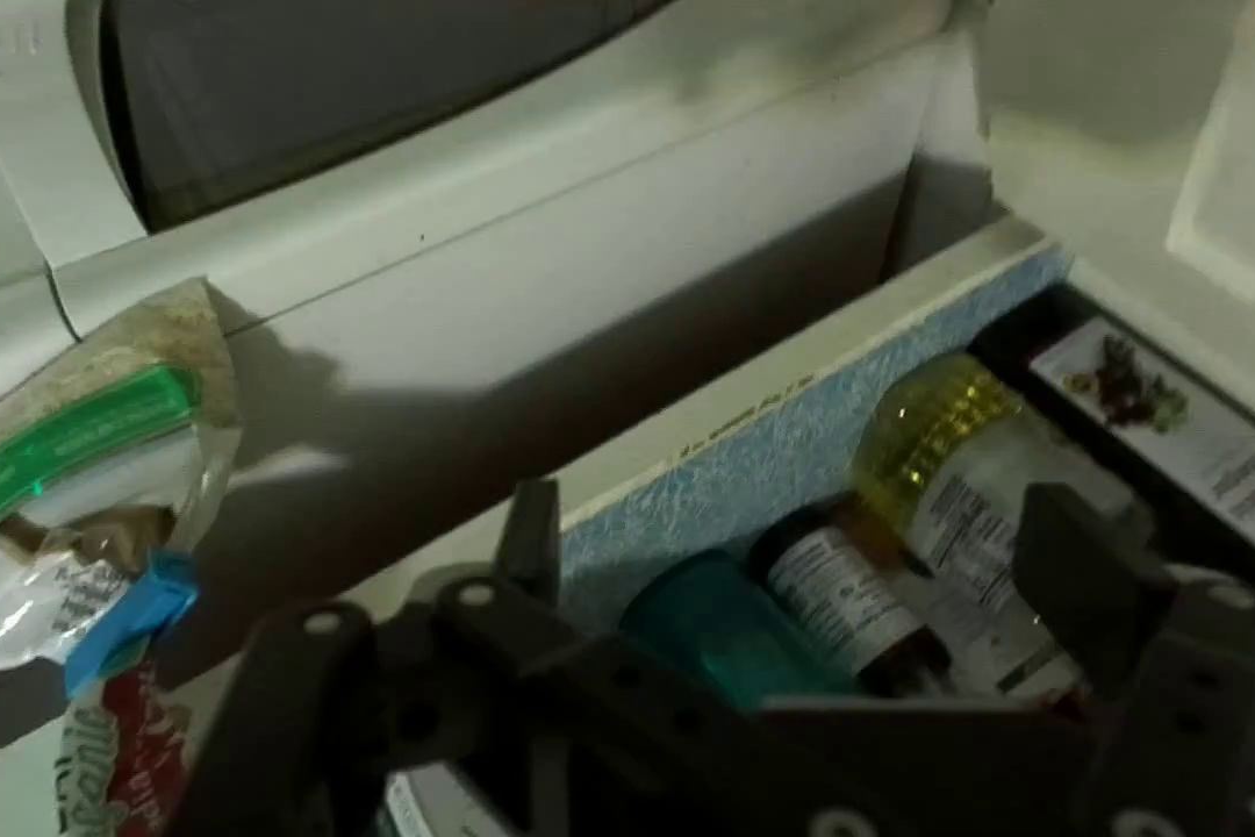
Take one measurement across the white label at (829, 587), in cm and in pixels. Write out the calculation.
Real span ≈ 6.3 cm
Edge pixels: (791, 545), (886, 650)
Span in the image = √((886 − 791)² + (650 − 545)²) = 142 px
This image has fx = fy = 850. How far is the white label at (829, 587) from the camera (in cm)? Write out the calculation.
Depth = focal length × real span ÷ span in the image = 850 × 6.3 ÷ 142 = 37.7 cm
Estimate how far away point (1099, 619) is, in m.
0.133
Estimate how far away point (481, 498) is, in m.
0.439
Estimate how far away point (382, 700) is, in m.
0.110
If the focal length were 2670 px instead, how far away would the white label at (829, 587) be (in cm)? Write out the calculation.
Depth = focal length × real span ÷ span in the image = 2670 × 6.3 ÷ 142 = 118.5 cm
